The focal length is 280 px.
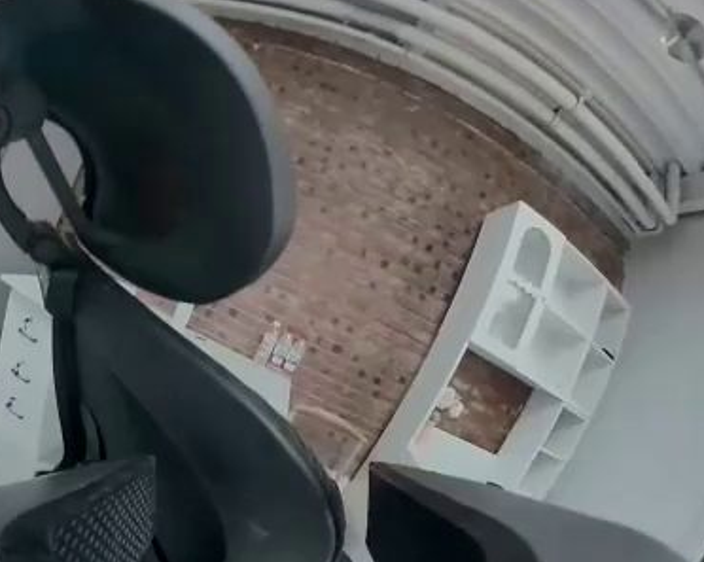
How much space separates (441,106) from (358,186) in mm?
723

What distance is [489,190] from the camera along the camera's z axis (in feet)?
5.28

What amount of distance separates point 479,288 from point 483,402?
2.306 ft

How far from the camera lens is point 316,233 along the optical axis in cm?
139.9

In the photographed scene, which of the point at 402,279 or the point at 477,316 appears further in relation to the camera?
the point at 402,279

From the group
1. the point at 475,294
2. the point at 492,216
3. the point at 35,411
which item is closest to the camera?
the point at 35,411

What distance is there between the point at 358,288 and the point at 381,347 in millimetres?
314

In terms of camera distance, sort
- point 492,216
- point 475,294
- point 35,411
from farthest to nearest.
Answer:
1. point 492,216
2. point 475,294
3. point 35,411

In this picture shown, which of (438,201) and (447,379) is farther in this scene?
(438,201)

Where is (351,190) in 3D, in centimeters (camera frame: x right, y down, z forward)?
(0.6, -44.8, 144.6)

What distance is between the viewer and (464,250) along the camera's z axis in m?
1.56

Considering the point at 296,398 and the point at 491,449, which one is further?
the point at 491,449

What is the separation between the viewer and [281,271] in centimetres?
135.4

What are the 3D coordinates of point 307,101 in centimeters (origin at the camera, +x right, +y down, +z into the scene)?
(-18.3, -95.6, 143.1)

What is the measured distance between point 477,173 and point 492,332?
0.88 meters

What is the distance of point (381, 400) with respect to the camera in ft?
4.71

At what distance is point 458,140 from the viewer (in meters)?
1.59

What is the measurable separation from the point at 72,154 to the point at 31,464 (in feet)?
5.21

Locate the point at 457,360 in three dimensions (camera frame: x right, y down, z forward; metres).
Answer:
(0.448, 0.316, 1.196)

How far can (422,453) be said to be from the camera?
1.15 metres

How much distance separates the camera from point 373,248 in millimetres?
1454

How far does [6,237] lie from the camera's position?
71.9cm

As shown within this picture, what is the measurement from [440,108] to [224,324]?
165.9cm
